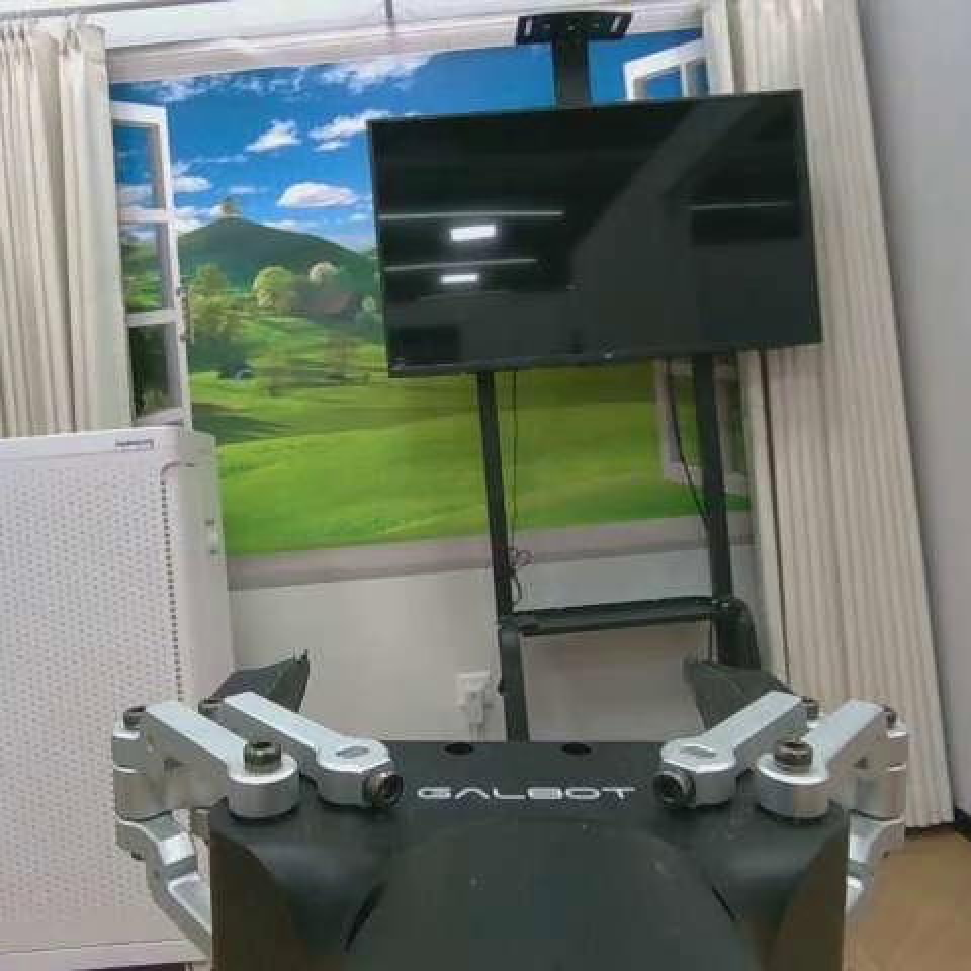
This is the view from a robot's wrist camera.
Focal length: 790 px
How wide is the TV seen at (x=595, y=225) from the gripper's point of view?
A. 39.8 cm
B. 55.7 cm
B

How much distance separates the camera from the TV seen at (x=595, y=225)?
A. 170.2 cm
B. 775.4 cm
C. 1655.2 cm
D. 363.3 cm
A

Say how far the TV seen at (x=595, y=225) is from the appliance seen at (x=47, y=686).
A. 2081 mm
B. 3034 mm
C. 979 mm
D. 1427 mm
D

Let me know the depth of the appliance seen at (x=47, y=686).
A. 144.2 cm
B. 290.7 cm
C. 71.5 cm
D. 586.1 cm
A

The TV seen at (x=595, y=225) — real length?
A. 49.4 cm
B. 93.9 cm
B

